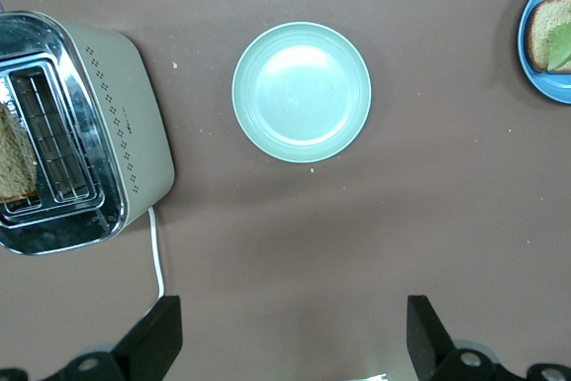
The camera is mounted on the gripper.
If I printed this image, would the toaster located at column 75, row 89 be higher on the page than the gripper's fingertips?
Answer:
Yes.
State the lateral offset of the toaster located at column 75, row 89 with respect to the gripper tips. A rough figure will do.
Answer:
Best guess: 24 cm to the left.
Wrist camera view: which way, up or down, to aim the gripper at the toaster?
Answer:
Up, in the image.
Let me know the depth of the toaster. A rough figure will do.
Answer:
I'd say 38 cm.
